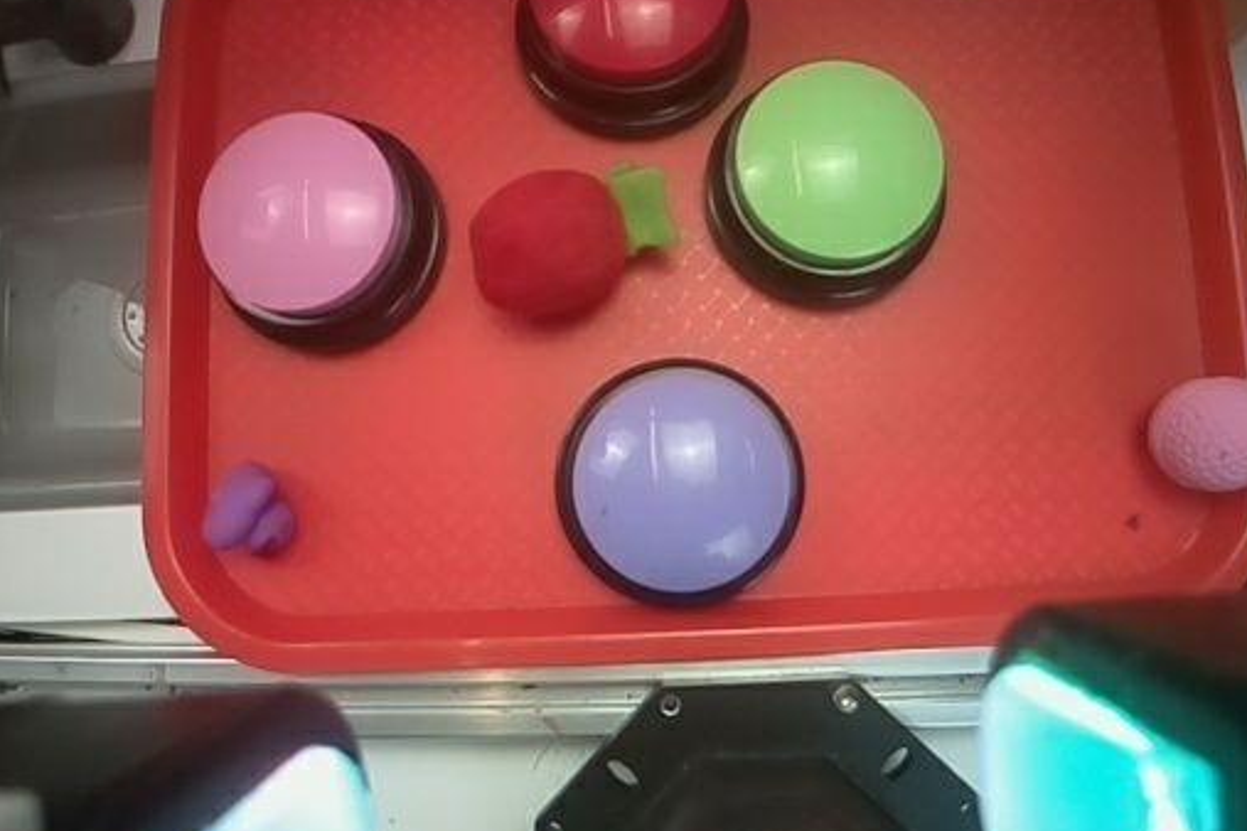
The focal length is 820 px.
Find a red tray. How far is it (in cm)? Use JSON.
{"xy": [965, 409], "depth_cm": 29.5}
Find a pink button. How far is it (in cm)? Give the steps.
Pixel: (298, 207)
Edges: (301, 114), (301, 315)
Span in the image = 315 - 114 = 201 px
Physical span ≈ 7.0 cm
Depth = focal length * physical span / span in the image = 820 * 7.0 / 201 = 28.6 cm
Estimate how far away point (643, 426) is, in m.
0.262
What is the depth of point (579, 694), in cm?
28.5
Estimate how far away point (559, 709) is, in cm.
28.5
